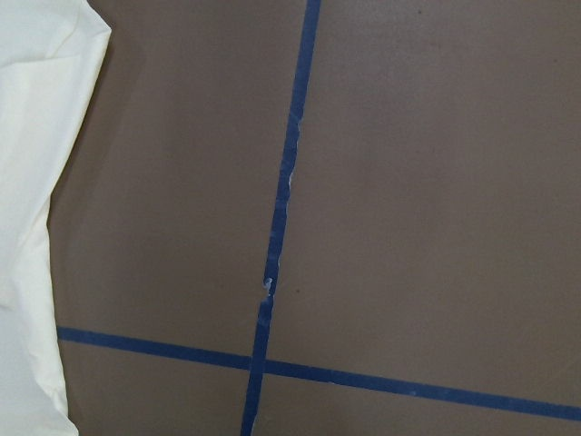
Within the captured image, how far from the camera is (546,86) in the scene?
0.960ft

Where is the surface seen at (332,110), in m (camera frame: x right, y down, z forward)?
(0.029, -0.076, 0.299)

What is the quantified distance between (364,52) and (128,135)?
0.592ft

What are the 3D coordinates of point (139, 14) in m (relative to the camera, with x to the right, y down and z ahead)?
(-0.111, -0.147, 0.306)

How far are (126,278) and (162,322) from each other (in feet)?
0.136

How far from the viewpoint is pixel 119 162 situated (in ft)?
1.006

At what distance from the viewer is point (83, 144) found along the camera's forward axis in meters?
0.308

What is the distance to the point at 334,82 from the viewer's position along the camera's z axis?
0.299 meters

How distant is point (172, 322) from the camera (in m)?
0.304

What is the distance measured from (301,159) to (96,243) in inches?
6.38

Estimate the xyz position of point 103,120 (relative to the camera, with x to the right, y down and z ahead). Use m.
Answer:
(-0.138, -0.071, 0.307)

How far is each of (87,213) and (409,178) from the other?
0.235 m

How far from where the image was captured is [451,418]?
0.297 meters

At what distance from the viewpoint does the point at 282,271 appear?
0.988ft

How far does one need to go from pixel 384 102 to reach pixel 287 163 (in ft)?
0.267

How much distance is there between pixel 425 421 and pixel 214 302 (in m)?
0.172

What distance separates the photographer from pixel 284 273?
0.301 meters

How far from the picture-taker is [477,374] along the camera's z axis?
296 mm
